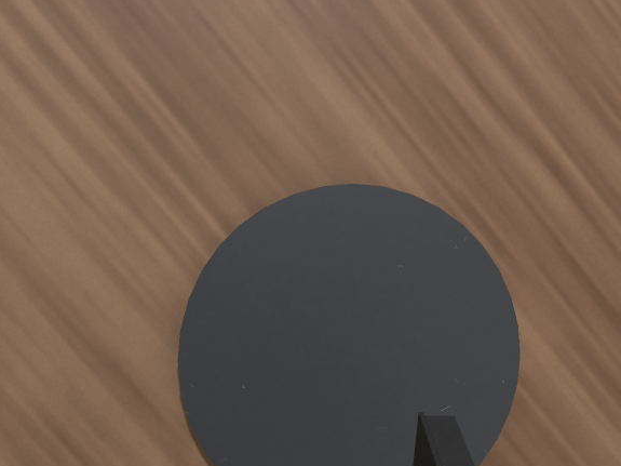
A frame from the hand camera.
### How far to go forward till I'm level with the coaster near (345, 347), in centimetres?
4.1

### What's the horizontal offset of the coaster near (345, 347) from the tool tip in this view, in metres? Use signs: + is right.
+0.034

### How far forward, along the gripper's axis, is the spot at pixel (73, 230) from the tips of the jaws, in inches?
2.0

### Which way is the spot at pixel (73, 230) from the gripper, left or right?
left

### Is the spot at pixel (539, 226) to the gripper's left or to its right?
right

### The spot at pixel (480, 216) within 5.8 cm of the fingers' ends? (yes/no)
no

